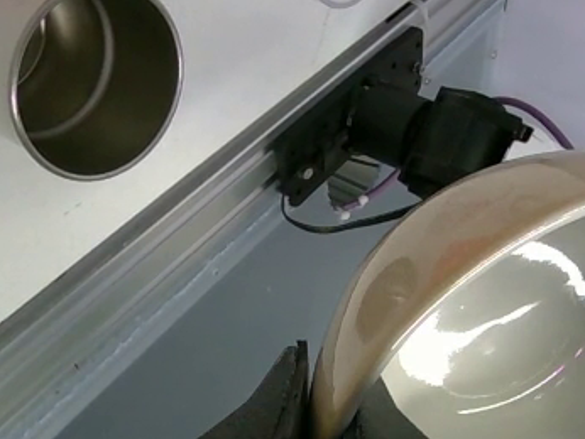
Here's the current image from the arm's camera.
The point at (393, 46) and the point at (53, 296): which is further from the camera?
the point at (393, 46)
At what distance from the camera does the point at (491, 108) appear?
47.6 cm
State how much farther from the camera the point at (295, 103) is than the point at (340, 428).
41.0 cm
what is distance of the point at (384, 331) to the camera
10.5 cm
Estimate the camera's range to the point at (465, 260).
10.4 cm
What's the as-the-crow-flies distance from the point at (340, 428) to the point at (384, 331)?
1.7 cm
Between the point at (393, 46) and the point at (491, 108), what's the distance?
13.4 cm
